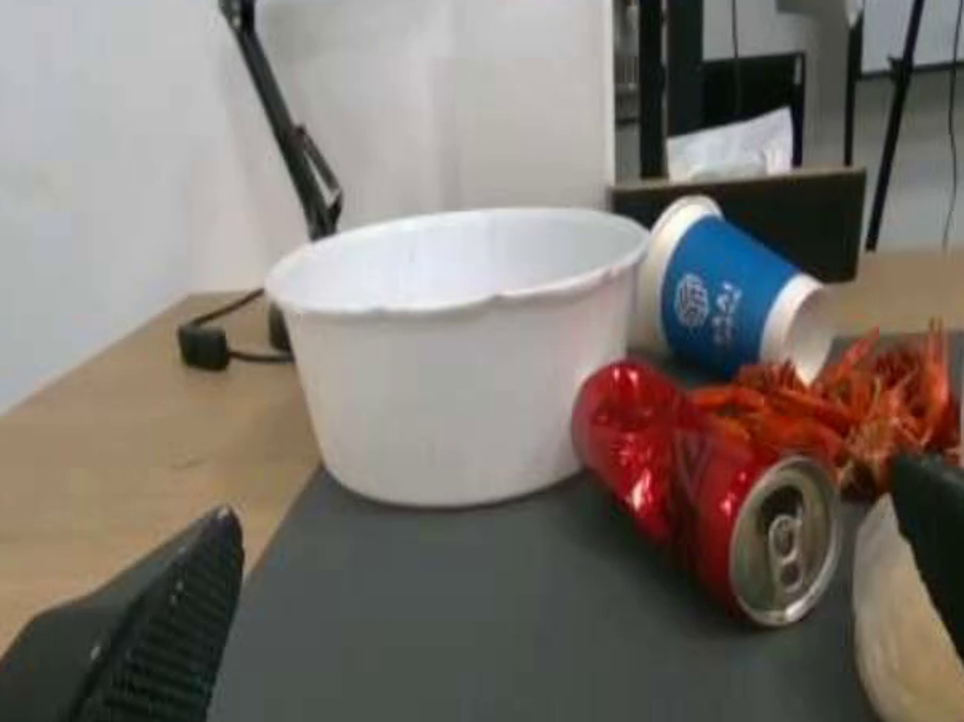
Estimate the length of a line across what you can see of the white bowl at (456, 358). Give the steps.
Physical size ≈ 17.5 cm
Edges: (300, 374), (623, 343)
Size in the image = √((623 − 300)² + (374 − 343)²) = 324 px
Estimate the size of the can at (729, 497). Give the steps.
Physical size ≈ 13.3 cm
Edges: (593, 375), (828, 585)
Size in the image = √((828 − 593)² + (585 − 375)²) = 315 px
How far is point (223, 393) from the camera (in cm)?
62.8
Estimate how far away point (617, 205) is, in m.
0.720
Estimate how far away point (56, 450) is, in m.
0.556
